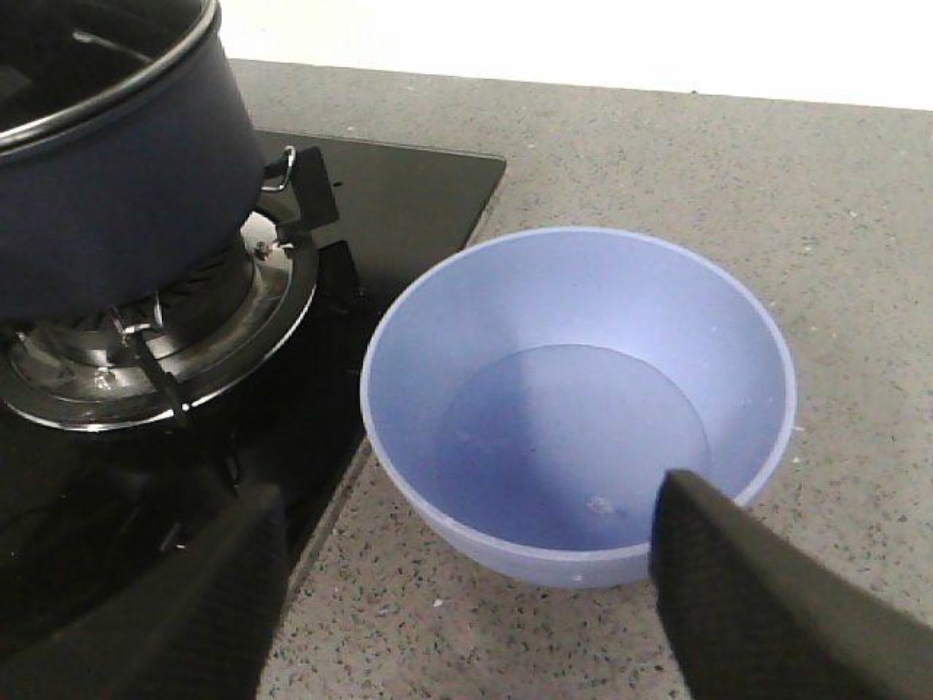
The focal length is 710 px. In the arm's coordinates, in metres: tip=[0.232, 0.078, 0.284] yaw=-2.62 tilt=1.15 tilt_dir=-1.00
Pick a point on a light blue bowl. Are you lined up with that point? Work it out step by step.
Light blue bowl: pixel (556, 368)
Spot straight below the gripper: below the picture
Offset right in the picture: about 0.024 m
Offset up in the picture: about 0.159 m
Picture right, in the arm's axes = (cos(yaw), sin(yaw)) = (cos(-2.62), sin(-2.62)) = (-0.867, -0.498)
Picture up, in the arm's axes = (-sin(yaw), cos(yaw)) = (0.498, -0.867)
Move = offset right * picture right + offset up * picture up = 0.024 * (-0.867, -0.498) + 0.159 * (0.498, -0.867) = (0.058, -0.150) m
Target = tip + move = (0.232, 0.078) + (0.058, -0.150) = (0.290, -0.072) m
Distance to move = sqrt(0.058^2 + (-0.150)^2) = 0.161 m
Lined up (within 0.02 m)? 0.161 >= 0.02, so no
